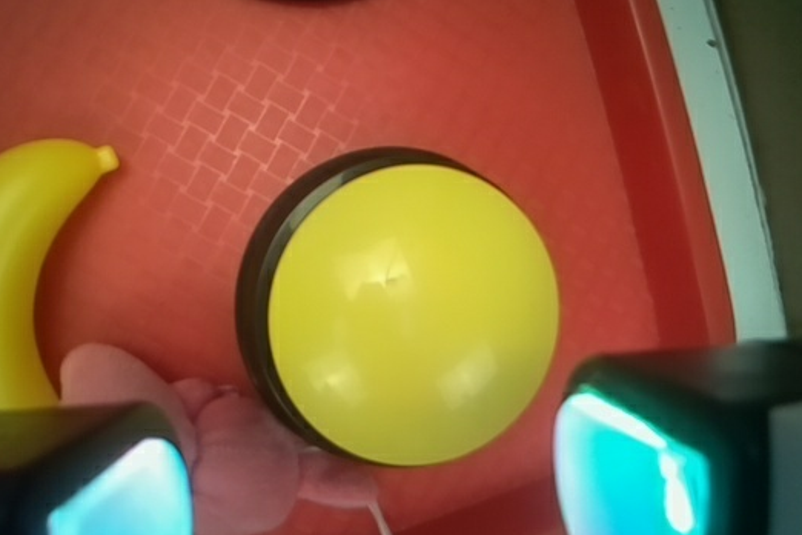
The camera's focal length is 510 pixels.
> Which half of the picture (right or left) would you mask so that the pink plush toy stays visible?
Right.
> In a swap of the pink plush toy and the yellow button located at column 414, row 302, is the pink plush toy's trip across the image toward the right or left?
Right.
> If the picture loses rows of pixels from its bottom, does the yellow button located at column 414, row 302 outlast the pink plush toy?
Yes.
